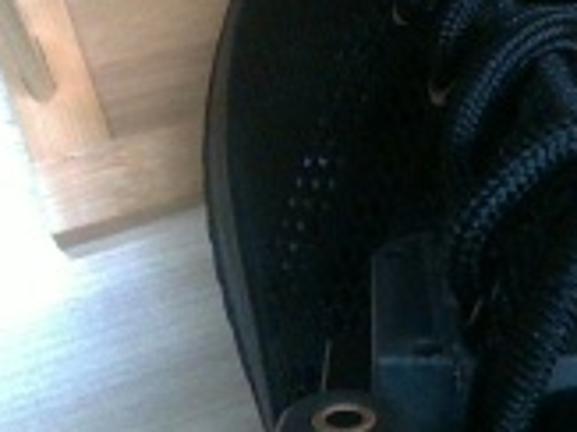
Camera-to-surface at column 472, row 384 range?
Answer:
3.2 inches
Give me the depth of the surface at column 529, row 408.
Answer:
3.0 inches
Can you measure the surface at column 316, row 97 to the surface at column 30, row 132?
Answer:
3.8 inches
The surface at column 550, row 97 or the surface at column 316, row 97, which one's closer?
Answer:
the surface at column 550, row 97
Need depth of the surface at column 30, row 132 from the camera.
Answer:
8.0 inches
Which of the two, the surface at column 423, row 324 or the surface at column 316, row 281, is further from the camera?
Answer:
the surface at column 316, row 281
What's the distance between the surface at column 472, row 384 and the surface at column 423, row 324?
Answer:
0.3 inches
